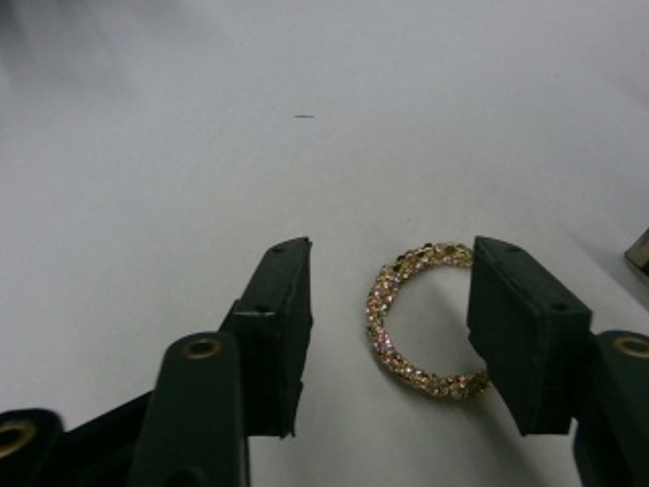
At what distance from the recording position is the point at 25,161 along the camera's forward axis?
19.1 centimetres

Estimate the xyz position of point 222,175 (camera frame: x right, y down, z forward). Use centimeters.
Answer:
(-3.8, -2.5, 16.7)

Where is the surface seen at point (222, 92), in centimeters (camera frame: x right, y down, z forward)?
(-4.3, -6.4, 19.0)

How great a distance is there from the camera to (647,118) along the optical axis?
14.4 centimetres

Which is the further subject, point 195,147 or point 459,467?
point 195,147

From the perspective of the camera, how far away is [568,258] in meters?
0.126

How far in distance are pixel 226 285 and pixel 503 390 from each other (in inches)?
3.61

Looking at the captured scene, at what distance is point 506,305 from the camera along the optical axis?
0.078 m

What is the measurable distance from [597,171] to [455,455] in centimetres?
10.0

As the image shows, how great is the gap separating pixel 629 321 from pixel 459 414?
2.11 inches

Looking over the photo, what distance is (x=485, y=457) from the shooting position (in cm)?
10.6

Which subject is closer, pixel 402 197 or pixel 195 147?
pixel 402 197

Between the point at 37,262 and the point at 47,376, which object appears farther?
the point at 37,262

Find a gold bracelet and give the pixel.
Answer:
[418, 321]

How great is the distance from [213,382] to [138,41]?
211 mm

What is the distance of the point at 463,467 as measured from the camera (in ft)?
0.347

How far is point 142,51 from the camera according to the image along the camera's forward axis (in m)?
0.215

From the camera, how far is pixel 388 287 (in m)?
0.131
